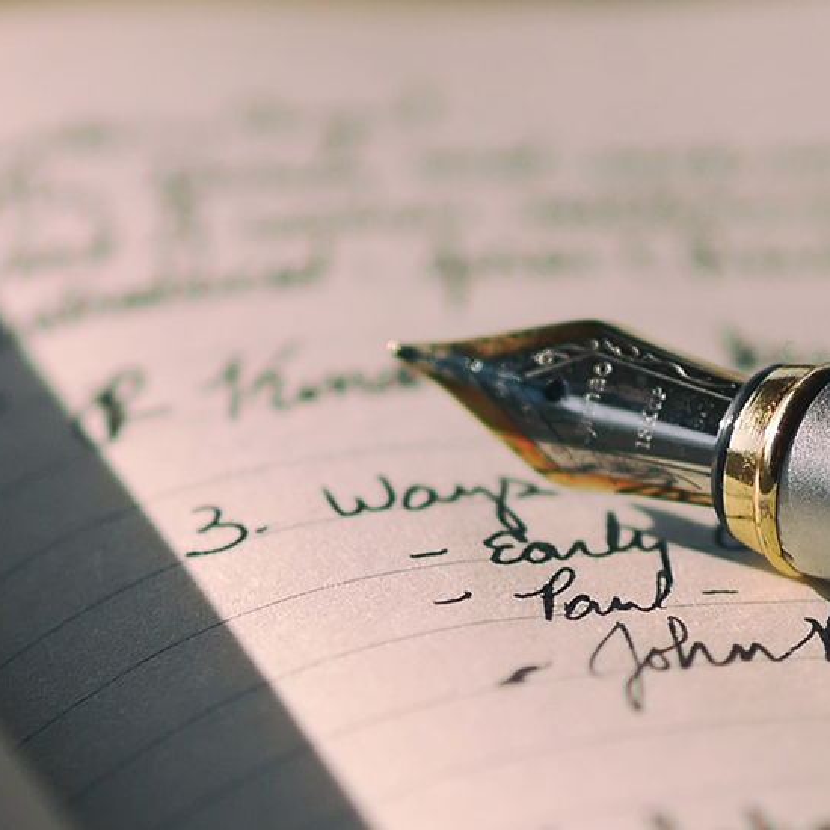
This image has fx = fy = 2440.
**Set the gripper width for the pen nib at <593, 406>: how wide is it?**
8 mm

